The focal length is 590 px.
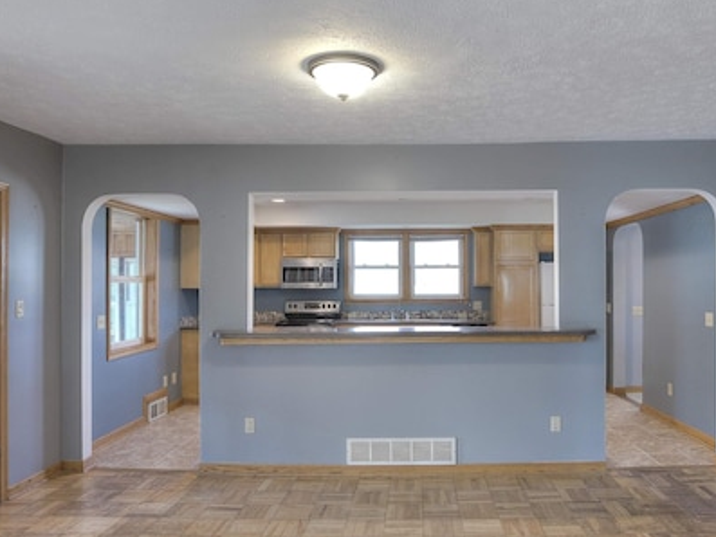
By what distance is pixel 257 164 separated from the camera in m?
4.55

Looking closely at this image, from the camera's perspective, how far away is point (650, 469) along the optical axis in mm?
4141

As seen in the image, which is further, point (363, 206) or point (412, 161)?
point (363, 206)

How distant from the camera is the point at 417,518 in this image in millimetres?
3426

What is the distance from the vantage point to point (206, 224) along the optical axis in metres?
4.56

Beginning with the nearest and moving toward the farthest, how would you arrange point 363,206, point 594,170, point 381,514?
point 381,514, point 594,170, point 363,206

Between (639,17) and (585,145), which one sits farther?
(585,145)

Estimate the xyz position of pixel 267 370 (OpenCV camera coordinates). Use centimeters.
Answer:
(-66, 76, 442)

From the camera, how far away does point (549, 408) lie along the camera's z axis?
13.8 feet

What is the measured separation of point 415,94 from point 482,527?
8.15 ft

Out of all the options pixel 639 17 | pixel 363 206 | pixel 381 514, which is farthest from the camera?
pixel 363 206

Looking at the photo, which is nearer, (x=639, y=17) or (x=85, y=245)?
(x=639, y=17)

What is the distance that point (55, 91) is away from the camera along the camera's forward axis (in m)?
3.48

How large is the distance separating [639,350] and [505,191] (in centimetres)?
427

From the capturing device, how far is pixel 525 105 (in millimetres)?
3490

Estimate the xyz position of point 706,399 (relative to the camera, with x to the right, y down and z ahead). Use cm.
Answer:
(301, 112, 477)

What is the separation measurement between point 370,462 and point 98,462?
7.25 ft

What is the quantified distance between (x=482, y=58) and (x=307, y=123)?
4.77 feet

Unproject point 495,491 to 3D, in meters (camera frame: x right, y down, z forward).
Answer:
(0.93, 1.52, 3.85)

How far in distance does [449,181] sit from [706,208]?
234 cm

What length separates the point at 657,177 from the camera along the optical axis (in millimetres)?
4236

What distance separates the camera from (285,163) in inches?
178

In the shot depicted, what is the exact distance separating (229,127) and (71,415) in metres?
2.46
